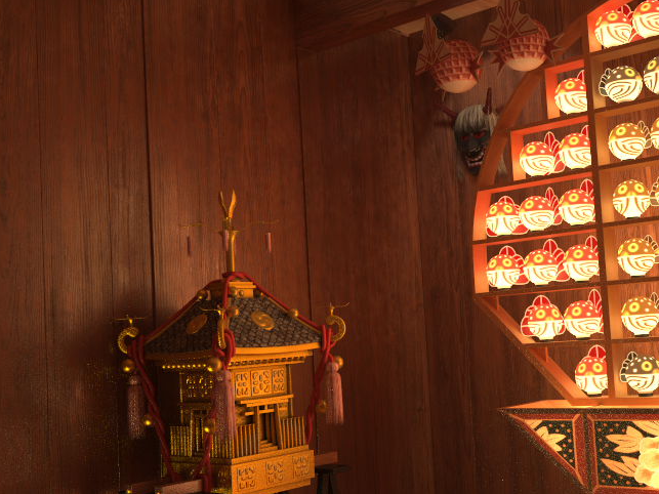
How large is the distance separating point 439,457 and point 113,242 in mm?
2068

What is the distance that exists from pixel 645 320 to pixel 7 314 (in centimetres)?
220

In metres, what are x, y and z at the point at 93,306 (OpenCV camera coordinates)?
(-0.83, 0.22, 3.41)

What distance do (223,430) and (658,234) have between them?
204 cm

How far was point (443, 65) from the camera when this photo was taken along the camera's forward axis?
3525 mm

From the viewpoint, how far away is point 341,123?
175 inches

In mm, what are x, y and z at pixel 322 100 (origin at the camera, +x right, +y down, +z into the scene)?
(-29, -690, 4356)

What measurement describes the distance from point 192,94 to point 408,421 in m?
1.91

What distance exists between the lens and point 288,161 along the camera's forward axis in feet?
13.6

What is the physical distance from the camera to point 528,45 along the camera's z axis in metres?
3.29

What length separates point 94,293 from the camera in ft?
11.2

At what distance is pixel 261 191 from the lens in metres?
4.03

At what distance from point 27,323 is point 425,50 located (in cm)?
177

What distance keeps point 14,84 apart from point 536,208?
1.93 meters

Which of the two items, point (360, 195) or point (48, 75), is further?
point (360, 195)

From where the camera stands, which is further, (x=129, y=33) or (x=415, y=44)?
(x=415, y=44)

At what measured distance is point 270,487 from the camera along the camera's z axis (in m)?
3.23

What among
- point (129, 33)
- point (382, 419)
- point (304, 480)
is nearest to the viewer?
point (304, 480)

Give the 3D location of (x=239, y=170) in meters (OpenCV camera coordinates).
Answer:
(-0.37, -0.32, 3.95)

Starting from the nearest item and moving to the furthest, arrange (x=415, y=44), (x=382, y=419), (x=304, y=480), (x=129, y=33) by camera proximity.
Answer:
(x=304, y=480) < (x=129, y=33) < (x=382, y=419) < (x=415, y=44)

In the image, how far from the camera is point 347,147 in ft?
14.6

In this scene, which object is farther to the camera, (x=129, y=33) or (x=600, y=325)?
(x=129, y=33)

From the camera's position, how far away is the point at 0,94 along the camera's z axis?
3.26m
